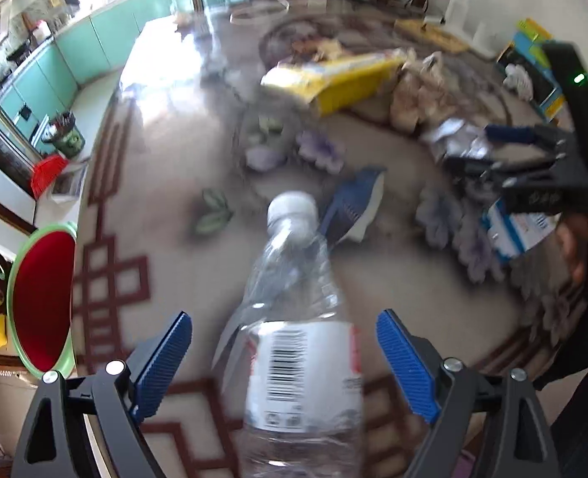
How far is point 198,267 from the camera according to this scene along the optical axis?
176mm

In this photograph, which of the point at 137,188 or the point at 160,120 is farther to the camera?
the point at 160,120

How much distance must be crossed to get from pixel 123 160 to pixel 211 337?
20.3cm

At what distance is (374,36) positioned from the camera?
349 millimetres

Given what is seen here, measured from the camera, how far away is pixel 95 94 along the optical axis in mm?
1540

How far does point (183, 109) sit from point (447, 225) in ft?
0.97

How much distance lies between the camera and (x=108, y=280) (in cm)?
16.9

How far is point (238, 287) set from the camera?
17.1cm

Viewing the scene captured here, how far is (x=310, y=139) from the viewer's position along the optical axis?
0.742ft

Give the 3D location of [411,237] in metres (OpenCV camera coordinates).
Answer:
(0.093, -0.001, 0.189)

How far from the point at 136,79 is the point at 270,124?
0.27 m

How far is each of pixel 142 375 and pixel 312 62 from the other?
292 millimetres

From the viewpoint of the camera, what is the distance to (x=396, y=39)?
35.4 centimetres

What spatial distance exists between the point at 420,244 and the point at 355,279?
6.3 centimetres

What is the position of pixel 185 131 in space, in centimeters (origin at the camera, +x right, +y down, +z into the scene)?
(-11.0, -11.0, 23.2)

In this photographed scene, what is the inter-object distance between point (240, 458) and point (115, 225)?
211mm

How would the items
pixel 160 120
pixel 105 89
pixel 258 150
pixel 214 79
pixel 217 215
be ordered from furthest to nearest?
pixel 105 89
pixel 214 79
pixel 160 120
pixel 258 150
pixel 217 215

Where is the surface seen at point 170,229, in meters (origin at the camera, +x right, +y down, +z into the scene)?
(-0.097, -0.008, 0.188)

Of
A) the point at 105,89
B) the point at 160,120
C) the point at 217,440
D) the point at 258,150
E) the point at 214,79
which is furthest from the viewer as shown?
the point at 105,89

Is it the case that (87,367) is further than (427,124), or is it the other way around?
(427,124)

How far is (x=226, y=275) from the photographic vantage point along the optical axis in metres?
0.17

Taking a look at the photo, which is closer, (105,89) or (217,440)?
(217,440)

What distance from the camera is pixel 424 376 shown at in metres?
0.07
